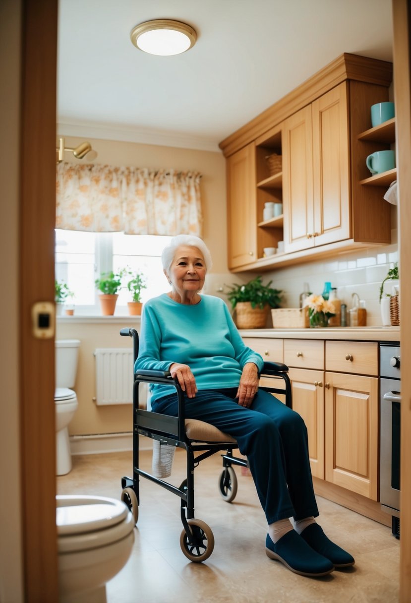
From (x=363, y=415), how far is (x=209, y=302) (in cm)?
89

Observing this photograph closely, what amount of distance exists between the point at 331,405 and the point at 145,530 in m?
1.07

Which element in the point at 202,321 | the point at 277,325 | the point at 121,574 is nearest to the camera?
the point at 121,574

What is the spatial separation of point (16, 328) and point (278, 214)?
9.90ft

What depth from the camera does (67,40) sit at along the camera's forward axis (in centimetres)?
279

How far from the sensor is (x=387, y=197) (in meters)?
2.81

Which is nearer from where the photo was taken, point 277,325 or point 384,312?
point 384,312

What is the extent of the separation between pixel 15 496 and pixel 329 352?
1.96 m

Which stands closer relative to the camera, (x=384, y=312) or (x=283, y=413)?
(x=283, y=413)

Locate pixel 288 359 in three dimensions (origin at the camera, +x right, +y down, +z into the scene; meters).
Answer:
(0.48, 0.33, 3.08)

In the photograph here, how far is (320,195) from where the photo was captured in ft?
10.6

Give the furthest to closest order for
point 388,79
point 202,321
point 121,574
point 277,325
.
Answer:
point 277,325
point 388,79
point 202,321
point 121,574

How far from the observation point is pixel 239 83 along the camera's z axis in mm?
3324

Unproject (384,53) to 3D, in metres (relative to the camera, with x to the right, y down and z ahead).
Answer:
(0.99, -1.37, 2.95)

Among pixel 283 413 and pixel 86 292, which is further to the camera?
pixel 86 292

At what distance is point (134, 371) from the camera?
240 centimetres

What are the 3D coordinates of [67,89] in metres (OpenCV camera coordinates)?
(-0.88, -1.35, 3.39)

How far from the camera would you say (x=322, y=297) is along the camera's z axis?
338 cm

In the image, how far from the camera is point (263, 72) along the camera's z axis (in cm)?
318

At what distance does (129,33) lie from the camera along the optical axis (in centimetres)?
276

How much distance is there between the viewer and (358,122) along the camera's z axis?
304 centimetres

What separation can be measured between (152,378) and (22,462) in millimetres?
1168

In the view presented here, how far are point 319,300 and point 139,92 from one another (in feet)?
5.77
